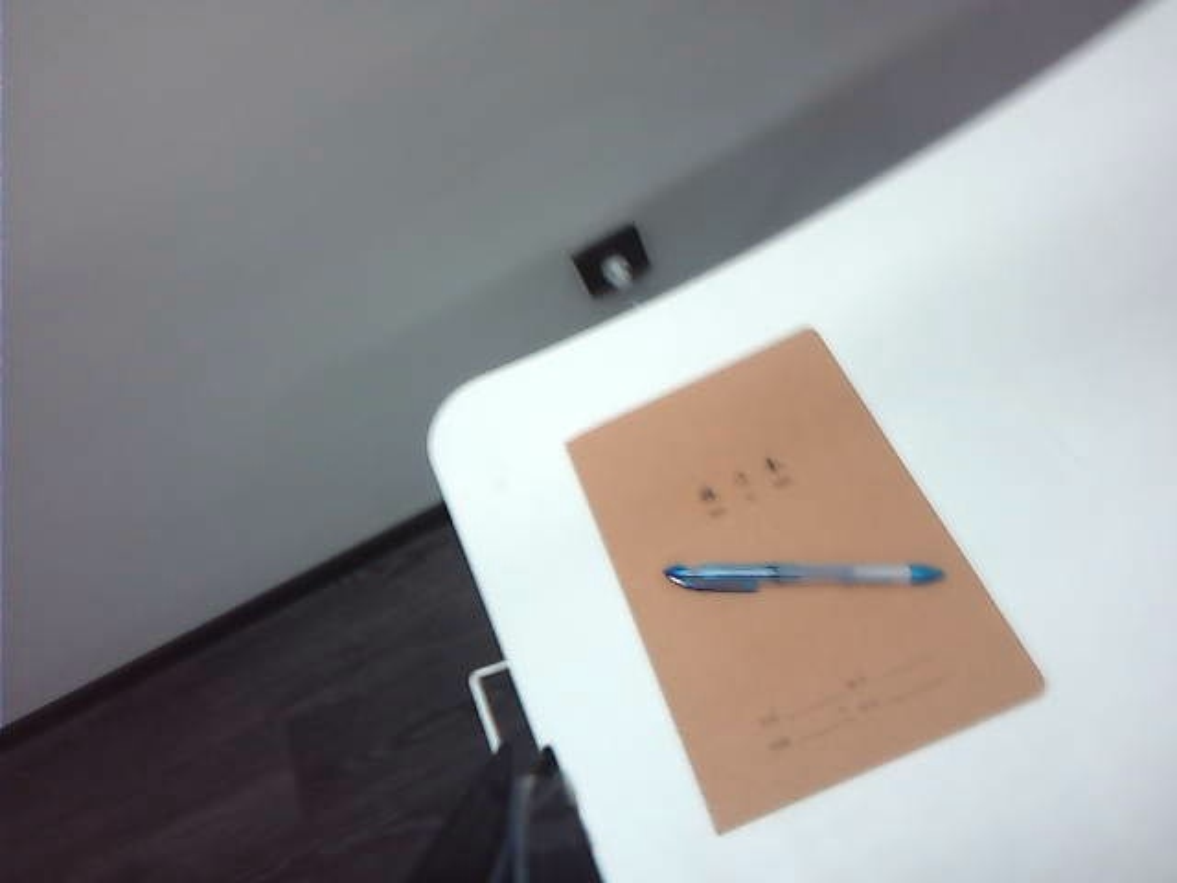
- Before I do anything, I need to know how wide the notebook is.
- 17.6 cm
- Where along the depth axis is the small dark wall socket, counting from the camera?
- 102.1 cm
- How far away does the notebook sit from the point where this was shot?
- 45.6 cm
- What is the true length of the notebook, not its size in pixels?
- 24.9 cm
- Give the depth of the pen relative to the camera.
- 46.1 cm
